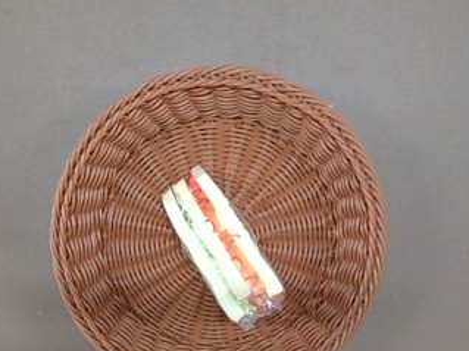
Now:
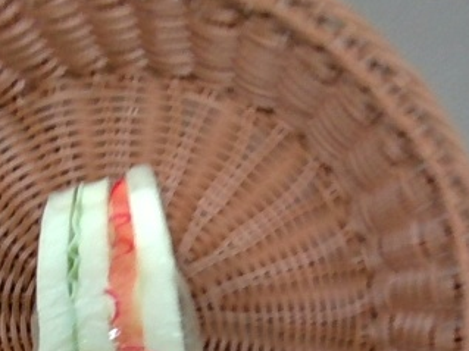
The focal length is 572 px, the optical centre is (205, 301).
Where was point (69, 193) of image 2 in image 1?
[169, 190]
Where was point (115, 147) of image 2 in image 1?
[178, 163]
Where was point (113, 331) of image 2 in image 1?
[215, 234]
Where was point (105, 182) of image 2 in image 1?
[184, 180]
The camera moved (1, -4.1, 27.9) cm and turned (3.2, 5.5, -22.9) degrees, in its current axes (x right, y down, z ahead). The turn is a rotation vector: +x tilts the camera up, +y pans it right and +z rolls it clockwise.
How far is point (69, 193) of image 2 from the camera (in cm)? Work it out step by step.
Same point in image 1: (169, 190)
Lens distortion: small
With the camera's turn undone = (169, 190) rotated by (-3.2, -5.5, 22.9) degrees = (155, 205)
Shift in x = 155 - 69 = 86 px
Pixels from centre = 155 - 205 = -50 px
Depth = (focal length * move right - pixels from centre * move ahead) / shift = (572 * 1 - (-50) * 27.9) / 86 = (572 - (-1395)) / 86 = 1967 / 86 = 22.9 cm
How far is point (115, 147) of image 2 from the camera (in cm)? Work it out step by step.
Same point in image 1: (178, 163)
Lens distortion: small
With the camera's turn undone = (178, 163) rotated by (-3.2, -5.5, 22.9) degrees = (174, 185)
Shift in x = 174 - 115 = 59 px
Pixels from centre = 174 - 205 = -31 px
Depth = (focal length * move right - pixels from centre * move ahead) / shift = (572 * 1 - (-31) * 27.9) / 59 = (572 - (-864.9)) / 59 = 1436.9 / 59 = 24.4 cm
